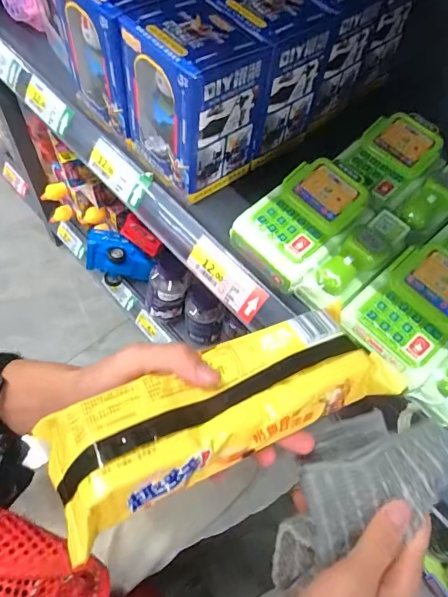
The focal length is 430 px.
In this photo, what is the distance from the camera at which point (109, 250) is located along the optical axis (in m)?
0.76

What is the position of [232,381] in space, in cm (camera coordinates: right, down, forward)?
(0.5, 5.2, 27.3)

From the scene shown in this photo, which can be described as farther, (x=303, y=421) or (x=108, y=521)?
(x=303, y=421)

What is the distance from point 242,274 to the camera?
42.6 centimetres

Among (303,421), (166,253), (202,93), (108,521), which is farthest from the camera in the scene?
(166,253)

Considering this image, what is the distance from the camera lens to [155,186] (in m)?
0.47

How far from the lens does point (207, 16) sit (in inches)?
15.07

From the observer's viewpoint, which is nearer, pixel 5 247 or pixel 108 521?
pixel 108 521

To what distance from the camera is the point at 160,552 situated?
0.40 meters

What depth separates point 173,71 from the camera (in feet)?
1.15

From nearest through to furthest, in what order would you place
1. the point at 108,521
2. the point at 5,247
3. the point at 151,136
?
the point at 108,521, the point at 151,136, the point at 5,247

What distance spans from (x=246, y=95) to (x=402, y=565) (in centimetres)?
37.7

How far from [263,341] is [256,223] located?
154mm

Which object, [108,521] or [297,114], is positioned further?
[297,114]

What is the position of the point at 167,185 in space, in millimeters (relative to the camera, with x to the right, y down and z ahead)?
(-59, -119, 457)

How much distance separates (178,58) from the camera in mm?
346

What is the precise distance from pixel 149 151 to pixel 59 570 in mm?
390

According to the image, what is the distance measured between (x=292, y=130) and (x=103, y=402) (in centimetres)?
37.0

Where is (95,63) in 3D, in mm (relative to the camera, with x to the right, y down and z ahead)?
(-133, -244, 451)

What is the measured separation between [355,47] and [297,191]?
0.19m

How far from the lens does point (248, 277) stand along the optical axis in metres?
0.42

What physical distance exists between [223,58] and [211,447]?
29.8cm

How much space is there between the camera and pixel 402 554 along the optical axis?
0.875 ft
